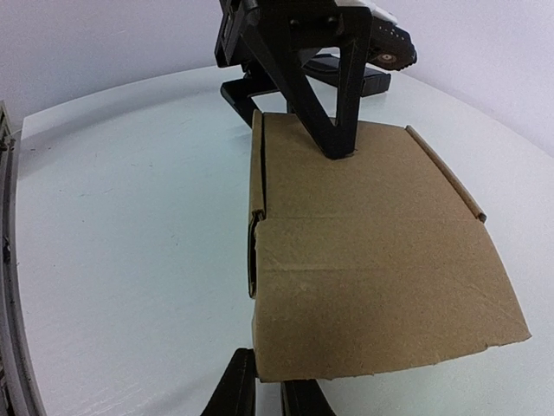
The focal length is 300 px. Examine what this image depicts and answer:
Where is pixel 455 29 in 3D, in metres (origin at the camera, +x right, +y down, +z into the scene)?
(0.376, -0.363, 0.449)

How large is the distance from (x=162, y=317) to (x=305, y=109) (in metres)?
0.127

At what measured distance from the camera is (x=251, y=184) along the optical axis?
129mm

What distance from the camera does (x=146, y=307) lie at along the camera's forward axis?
0.474 feet

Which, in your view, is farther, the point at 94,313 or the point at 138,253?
the point at 138,253

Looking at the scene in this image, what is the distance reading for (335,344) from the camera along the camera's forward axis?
80mm

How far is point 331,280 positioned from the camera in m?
0.096

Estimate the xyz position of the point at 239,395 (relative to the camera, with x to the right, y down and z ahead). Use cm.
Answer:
(-0.8, 4.8, 6.6)

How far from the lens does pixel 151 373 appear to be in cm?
11.8

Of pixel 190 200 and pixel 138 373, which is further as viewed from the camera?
pixel 190 200

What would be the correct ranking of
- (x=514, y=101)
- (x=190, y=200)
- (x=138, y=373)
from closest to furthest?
(x=138, y=373) → (x=190, y=200) → (x=514, y=101)

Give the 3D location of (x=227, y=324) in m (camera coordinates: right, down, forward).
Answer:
(-0.022, 0.059, 0.143)

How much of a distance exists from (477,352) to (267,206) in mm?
98

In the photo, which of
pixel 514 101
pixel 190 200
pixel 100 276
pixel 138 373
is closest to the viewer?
pixel 138 373

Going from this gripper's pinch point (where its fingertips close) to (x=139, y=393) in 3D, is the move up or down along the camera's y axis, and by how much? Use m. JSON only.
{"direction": "down", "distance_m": 0.033}

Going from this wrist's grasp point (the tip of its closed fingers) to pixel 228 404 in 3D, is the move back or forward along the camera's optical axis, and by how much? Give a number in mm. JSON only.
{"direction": "back", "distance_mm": 32}

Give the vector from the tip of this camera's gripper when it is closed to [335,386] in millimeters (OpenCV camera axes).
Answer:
(31, 32, 27)

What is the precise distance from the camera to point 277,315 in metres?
0.087

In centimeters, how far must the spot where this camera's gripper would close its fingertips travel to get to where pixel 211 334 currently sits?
5.4

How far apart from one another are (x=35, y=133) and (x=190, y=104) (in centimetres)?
20.3

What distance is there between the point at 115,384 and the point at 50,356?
4.2 cm

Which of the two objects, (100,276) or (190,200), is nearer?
(100,276)

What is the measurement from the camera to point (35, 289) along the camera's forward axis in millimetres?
139

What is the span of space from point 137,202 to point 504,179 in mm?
384

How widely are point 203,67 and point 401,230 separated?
0.480m

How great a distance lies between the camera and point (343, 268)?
0.327ft

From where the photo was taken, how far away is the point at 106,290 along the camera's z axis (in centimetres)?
14.8
